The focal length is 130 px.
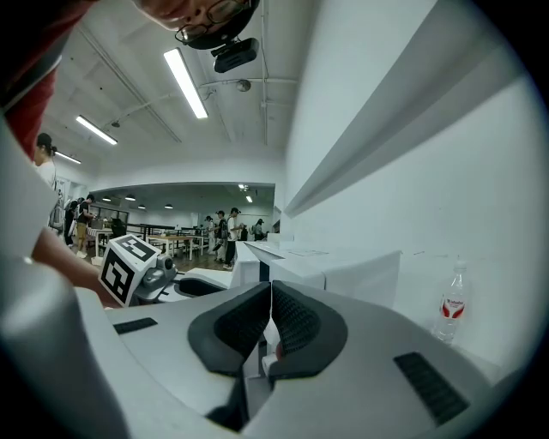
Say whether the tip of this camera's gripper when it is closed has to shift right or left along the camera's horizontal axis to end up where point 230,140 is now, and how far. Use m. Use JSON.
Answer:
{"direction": "left", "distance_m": 1.024}

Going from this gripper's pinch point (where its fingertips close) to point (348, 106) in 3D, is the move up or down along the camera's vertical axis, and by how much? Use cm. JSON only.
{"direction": "up", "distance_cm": 51.9}

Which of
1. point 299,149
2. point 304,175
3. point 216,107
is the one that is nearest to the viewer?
point 304,175

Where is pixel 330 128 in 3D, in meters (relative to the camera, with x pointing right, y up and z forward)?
(0.311, 0.483, 0.596)

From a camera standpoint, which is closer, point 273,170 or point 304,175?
point 304,175

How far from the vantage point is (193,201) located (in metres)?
4.345

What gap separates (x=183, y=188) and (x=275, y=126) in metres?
4.095

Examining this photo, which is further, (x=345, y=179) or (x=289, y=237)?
(x=289, y=237)

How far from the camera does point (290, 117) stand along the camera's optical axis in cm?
191.4

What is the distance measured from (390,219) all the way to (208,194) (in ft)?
16.451

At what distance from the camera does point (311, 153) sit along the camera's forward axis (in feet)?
3.067

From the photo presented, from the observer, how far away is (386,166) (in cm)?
43.0

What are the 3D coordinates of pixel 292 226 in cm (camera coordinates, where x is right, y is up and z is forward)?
(35.2, -18.6, 244.7)

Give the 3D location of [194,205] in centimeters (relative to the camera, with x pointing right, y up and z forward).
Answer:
(-290.8, 42.7, 435.4)

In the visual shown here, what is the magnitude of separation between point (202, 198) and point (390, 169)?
5.089m

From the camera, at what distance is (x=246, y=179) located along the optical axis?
2771 mm

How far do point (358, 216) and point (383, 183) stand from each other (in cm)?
22.7

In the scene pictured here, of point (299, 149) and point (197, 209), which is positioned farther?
point (197, 209)

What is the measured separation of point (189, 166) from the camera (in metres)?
2.761

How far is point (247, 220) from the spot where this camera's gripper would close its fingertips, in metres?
4.659

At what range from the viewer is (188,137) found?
2.687m

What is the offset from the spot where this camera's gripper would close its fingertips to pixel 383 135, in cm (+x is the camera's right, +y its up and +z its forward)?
(48.8, 41.1, 30.4)

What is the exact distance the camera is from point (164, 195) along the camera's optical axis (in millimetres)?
4193

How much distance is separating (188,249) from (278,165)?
4141 millimetres

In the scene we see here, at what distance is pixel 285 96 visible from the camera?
157.3 centimetres

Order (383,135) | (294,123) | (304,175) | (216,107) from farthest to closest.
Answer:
(216,107) > (294,123) > (304,175) > (383,135)

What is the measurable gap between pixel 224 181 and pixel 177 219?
3.010 m
